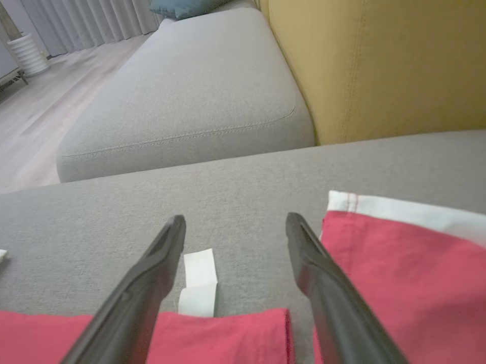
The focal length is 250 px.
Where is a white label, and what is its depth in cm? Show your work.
Pixel: (198, 283)
Opposite edges: (195, 315), (203, 250)
Apparent span = sqrt((203 - 195)^2 + (315 - 250)^2) = 65 px
Real span ≈ 5.4 cm
Distance = focal length * real span / apparent span = 250 * 5.4 / 65 = 20.8 cm
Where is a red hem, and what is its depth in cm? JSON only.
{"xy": [211, 333], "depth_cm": 16.7}
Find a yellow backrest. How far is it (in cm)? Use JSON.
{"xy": [414, 60], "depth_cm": 31.3}
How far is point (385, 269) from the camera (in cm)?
13.4
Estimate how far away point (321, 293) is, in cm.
7.5
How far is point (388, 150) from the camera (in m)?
0.298
